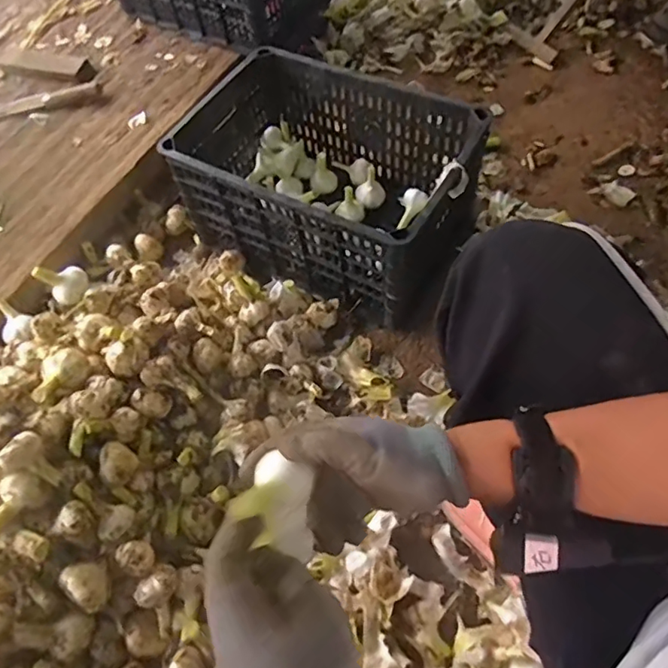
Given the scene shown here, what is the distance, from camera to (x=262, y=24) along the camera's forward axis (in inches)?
42.30

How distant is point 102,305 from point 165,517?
1.157 ft

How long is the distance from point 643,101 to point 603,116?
0.318 feet

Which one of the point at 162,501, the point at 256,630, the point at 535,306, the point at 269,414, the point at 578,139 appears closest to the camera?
the point at 256,630

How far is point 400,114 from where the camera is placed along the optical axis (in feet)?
2.877

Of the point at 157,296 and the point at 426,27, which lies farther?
the point at 426,27

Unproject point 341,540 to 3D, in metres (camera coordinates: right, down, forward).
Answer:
(0.005, 0.143, 0.364)

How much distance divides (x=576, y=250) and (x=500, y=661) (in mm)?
487

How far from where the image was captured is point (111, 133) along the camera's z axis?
3.486 feet

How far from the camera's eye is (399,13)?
1.255m

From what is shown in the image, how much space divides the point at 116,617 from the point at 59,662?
78mm

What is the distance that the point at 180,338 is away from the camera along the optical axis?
0.803m

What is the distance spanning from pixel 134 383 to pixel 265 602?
524 millimetres

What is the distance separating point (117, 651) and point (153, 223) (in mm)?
730

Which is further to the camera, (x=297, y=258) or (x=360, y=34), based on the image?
(x=360, y=34)

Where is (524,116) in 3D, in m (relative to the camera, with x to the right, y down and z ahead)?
(0.408, -0.464, 1.120)

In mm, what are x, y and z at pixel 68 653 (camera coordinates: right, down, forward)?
(-325, 391, 641)

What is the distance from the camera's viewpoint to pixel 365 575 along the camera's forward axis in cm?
66.3

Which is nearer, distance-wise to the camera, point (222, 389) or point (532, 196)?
point (222, 389)

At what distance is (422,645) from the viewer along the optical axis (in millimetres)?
636

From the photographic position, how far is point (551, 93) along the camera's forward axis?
3.838ft

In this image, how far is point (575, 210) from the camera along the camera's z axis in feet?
3.190

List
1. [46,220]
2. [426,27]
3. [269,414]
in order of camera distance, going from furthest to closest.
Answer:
[426,27]
[46,220]
[269,414]
